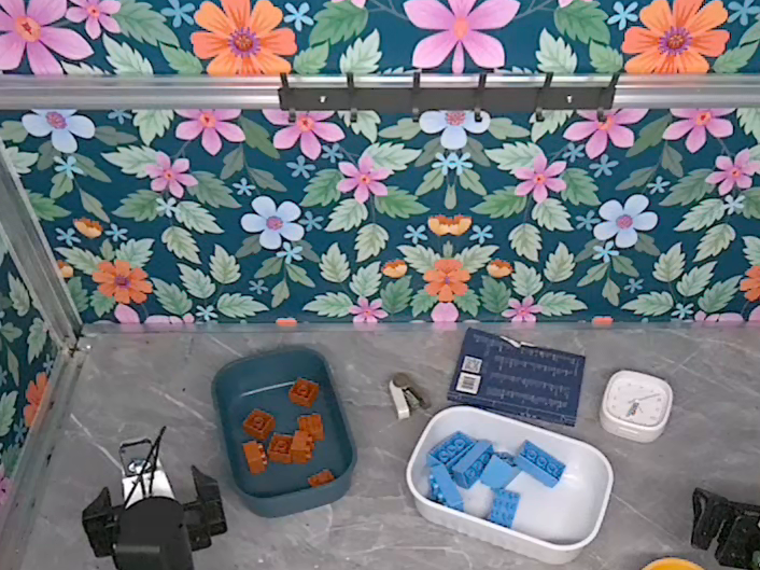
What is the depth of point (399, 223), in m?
1.12
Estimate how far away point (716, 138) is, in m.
1.02
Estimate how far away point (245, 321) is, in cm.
124.7
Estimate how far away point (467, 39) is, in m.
0.91
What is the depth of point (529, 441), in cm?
104.0
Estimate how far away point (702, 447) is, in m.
1.09
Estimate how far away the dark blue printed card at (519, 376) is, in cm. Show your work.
Actual size ≈ 18.7 cm
Edges: (455, 363), (583, 389)
Size in pixels = √((583 − 455)² + (389 − 363)²) = 131 px
Focal length ≈ 790 px
Distance from the camera = focal length × actual size / size in pixels = 790 × 18.7 / 131 = 112.8 cm
